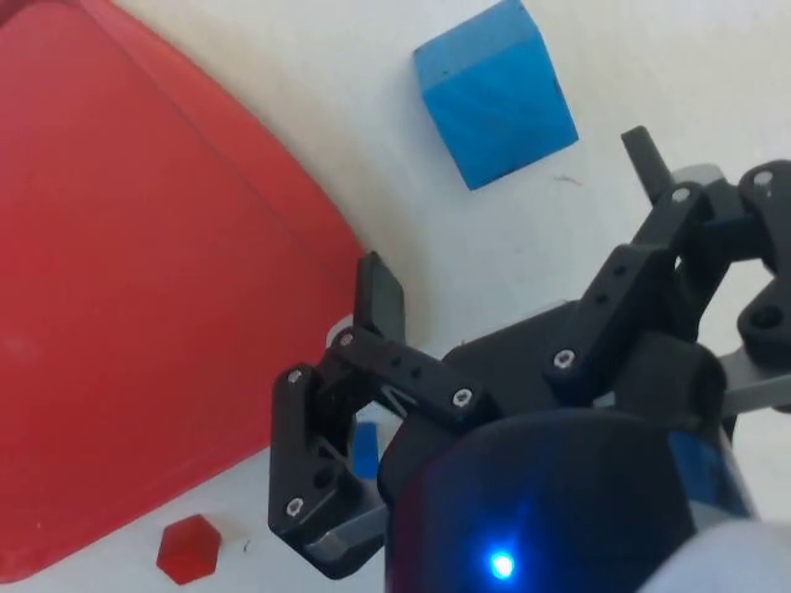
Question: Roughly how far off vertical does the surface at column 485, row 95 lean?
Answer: 85 degrees

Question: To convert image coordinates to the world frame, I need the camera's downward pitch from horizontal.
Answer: 53 degrees

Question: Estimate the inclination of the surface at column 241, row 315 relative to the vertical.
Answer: 89 degrees

